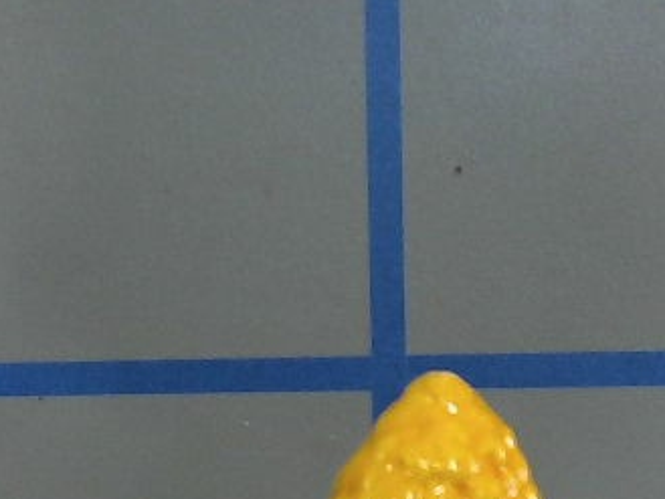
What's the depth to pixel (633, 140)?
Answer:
26.6 centimeters.
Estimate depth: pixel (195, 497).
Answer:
26.9 centimeters.
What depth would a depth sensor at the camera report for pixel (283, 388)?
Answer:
26.9 centimeters.
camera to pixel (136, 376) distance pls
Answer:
27.3 centimeters.
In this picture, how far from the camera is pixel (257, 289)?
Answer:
27.2 centimeters.
